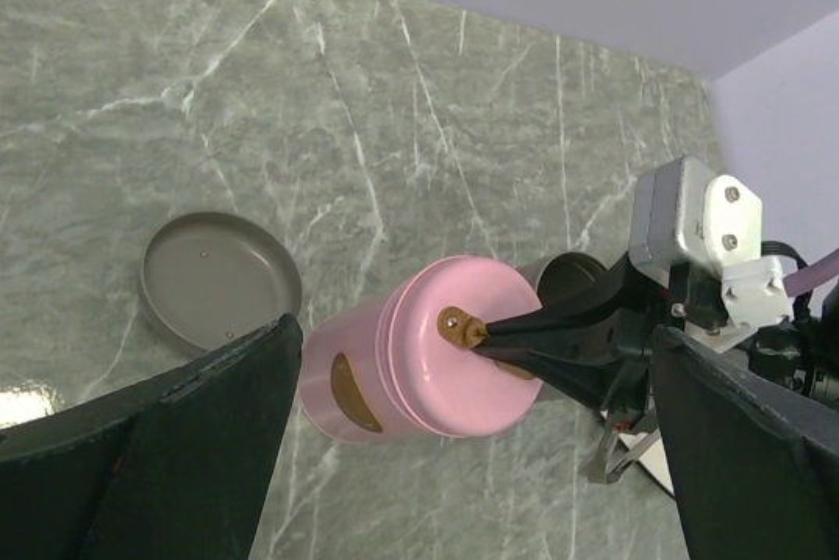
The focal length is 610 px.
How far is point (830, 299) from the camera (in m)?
0.255
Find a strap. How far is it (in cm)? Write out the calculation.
Pixel: (456, 329)
Edges: (437, 316), (482, 341)
Size in pixels = √((482 − 437)² + (341 − 316)²) = 51 px
True size ≈ 2.9 cm
Distance = focal length × true size ÷ size in pixels = 610 × 2.9 ÷ 51 = 34.7 cm
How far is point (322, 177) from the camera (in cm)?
52.3
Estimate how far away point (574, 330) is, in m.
0.297
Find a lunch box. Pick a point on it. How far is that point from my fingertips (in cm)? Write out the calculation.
Where the fingertips would meet: pixel (473, 336), depth ≈ 14.9 cm
Lunch box: pixel (391, 385), depth ≈ 34.6 cm
Ahead = object depth − fingertip depth = 34.6 − 14.9 = 19.7 cm
Right of the fingertips ≈ -5.4 cm
Down from the fingertips ≈ 5.1 cm
Total distance = √(ahead² + right² + down²) = √(19.7² + (-5.4)² + 5.1²) = 21.1 cm
